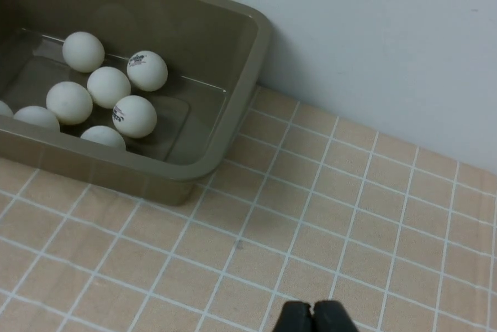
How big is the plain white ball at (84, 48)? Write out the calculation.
Physical size ≈ 3.9 cm
Opposite edges: (74, 69), (92, 35)
Size in the image = √((92 - 74)² + (69 - 35)²) = 38 px
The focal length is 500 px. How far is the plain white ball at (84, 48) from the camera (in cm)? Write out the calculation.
Depth = focal length × physical size / size in the image = 500 × 3.9 / 38 = 51.3 cm
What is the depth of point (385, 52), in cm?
49.3
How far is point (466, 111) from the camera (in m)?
0.52
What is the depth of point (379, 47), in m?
0.49
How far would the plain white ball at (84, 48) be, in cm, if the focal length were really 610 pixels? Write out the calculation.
Depth = focal length × physical size / size in the image = 610 × 3.9 / 38 = 62.6 cm
